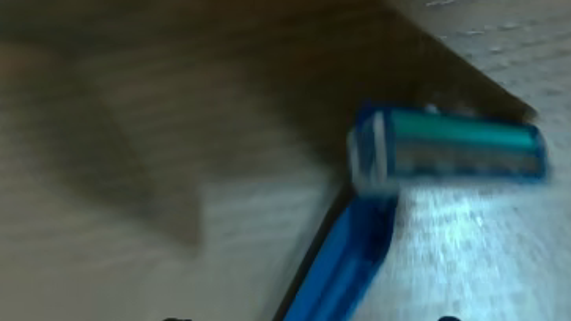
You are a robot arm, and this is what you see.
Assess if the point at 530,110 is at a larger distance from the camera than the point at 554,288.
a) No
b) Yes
a
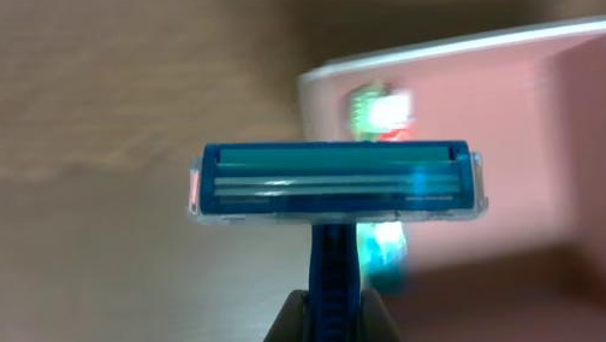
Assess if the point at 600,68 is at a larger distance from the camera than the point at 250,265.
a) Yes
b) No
b
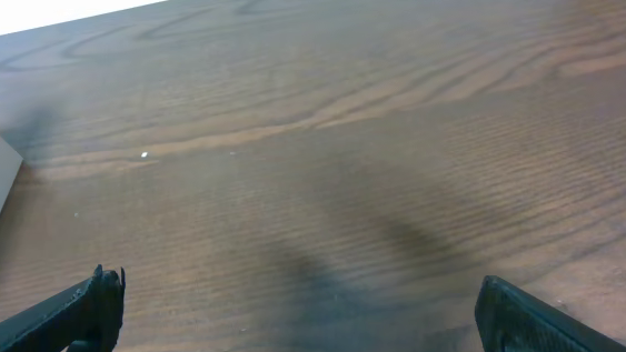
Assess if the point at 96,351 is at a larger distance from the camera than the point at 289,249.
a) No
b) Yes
a
